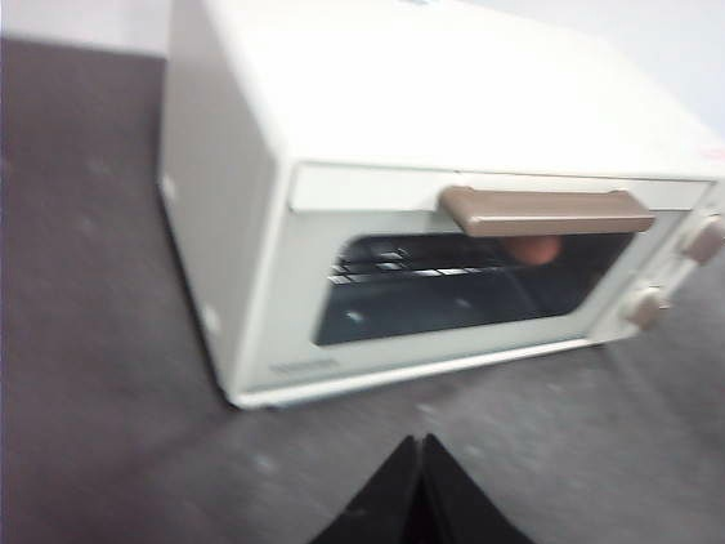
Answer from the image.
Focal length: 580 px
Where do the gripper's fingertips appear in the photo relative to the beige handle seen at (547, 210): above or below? Below
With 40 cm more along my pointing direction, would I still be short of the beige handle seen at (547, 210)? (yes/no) No
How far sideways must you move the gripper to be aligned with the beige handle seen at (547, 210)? Right by 64 mm
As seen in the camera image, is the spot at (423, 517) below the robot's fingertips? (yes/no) Yes
